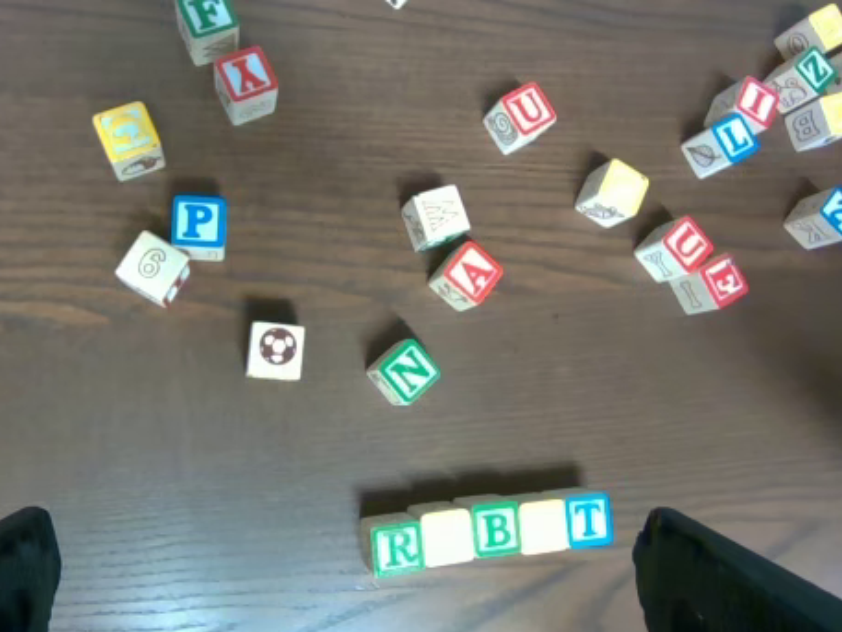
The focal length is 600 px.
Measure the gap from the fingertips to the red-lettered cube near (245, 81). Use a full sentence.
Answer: The gap from the gripper tips to the red-lettered cube near (245, 81) is around 32.4 centimeters.
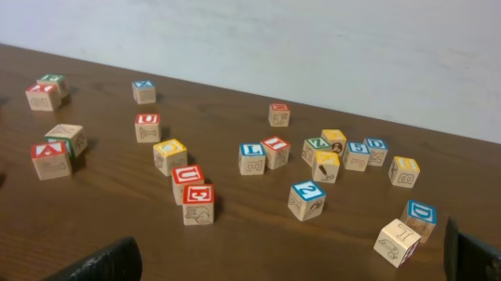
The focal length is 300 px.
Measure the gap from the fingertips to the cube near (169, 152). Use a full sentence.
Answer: The gap from the gripper tips to the cube near (169, 152) is around 30.4 centimeters.
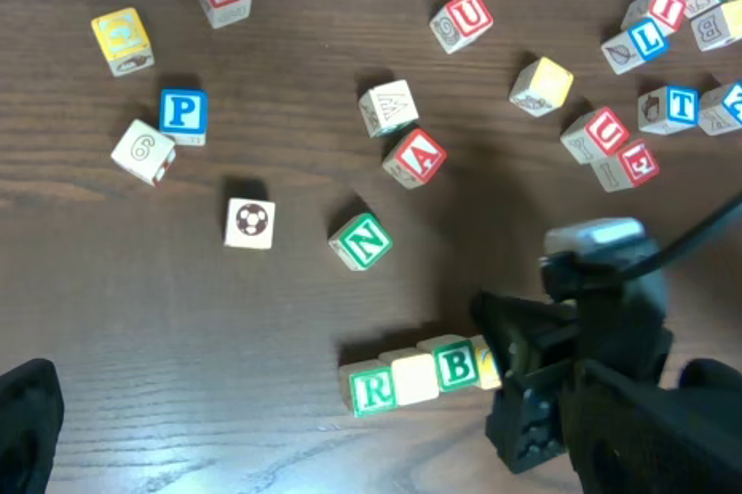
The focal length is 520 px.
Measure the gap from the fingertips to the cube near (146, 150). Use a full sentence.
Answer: The gap from the gripper tips to the cube near (146, 150) is around 26.8 centimeters.
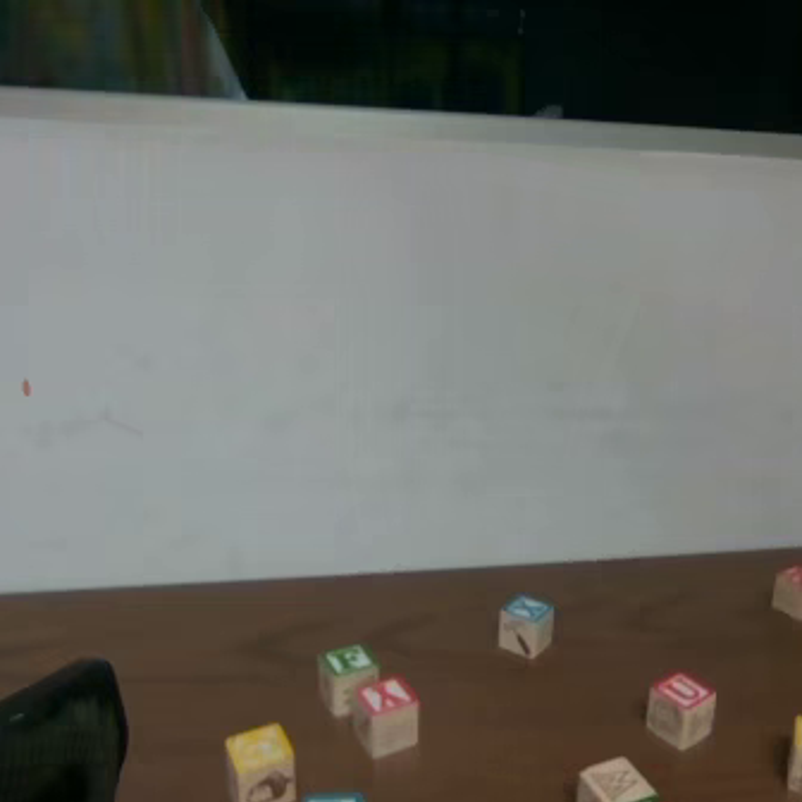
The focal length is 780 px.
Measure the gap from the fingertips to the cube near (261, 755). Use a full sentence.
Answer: The gap from the gripper tips to the cube near (261, 755) is around 36.5 centimeters.
